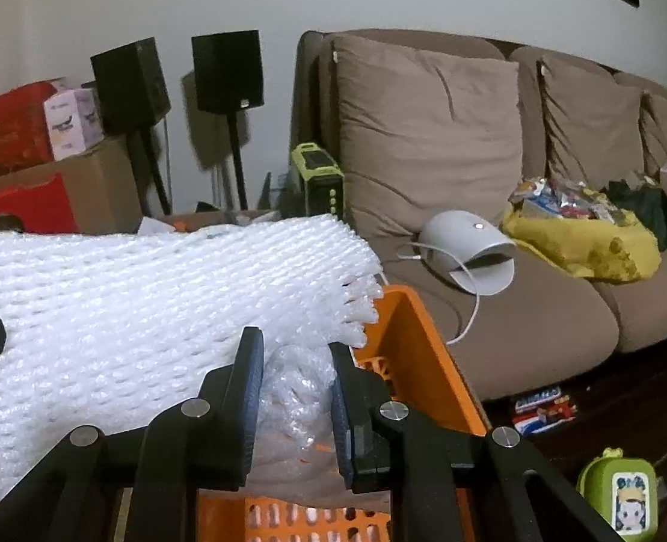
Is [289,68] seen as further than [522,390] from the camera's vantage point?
Yes

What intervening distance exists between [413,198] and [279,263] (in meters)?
0.743

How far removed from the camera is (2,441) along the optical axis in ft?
0.276

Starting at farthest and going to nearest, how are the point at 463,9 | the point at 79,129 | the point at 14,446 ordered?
1. the point at 463,9
2. the point at 79,129
3. the point at 14,446

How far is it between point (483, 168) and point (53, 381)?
960mm

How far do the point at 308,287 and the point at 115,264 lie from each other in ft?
0.263

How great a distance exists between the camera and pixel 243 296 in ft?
0.440

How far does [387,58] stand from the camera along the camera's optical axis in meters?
0.827

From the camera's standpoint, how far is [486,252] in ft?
2.116

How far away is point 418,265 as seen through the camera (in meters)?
0.754

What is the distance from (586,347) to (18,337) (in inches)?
31.69

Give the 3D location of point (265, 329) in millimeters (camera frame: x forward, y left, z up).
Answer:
(126, 23, -21)

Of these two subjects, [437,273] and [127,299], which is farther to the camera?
[437,273]

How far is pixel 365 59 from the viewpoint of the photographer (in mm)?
819

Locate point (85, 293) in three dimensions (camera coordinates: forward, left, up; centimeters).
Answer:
(12.5, 9.9, -1.1)

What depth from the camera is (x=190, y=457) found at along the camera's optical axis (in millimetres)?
64

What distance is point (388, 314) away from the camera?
0.435 metres

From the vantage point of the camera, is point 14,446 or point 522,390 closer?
point 14,446

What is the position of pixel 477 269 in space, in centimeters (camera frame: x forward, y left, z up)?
(69.6, -28.6, -0.1)

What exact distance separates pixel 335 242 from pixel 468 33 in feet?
4.140

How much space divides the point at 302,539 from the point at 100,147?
2.857 feet

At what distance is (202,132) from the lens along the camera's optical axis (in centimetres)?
107.1

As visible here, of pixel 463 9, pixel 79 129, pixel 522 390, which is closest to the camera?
pixel 522 390
